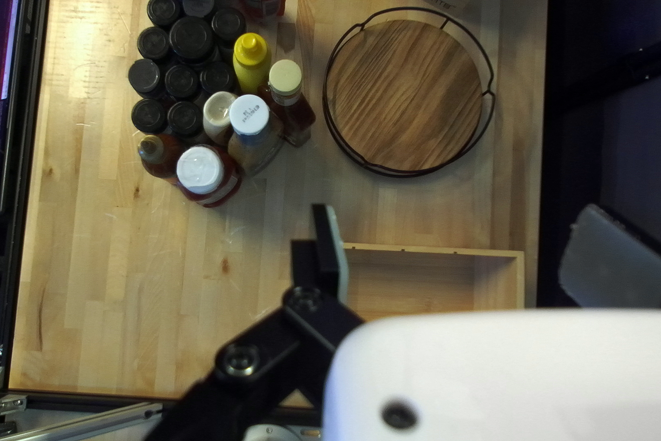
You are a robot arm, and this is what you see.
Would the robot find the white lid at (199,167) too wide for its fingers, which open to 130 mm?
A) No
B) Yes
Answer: A)
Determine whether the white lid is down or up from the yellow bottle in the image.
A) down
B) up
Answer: A)
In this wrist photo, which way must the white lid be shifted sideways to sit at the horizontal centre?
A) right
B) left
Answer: A)
